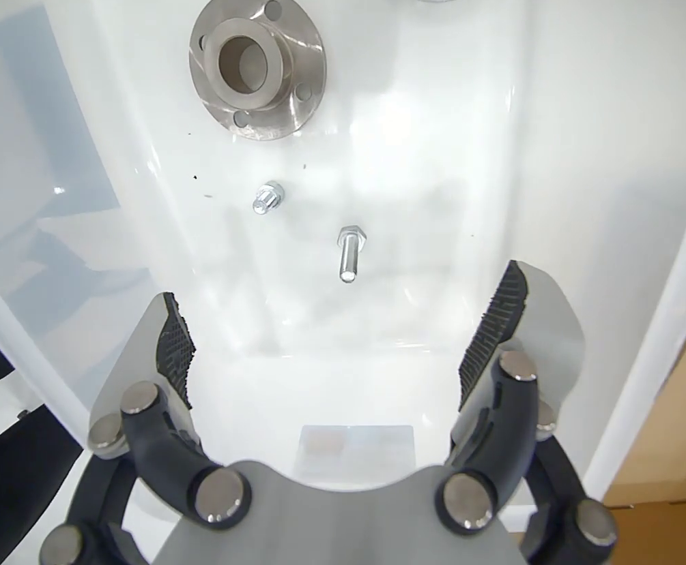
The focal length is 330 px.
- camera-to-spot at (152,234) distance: 18.5 cm
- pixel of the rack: no rack in this image
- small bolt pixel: (347,256)
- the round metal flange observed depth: 12.7 cm
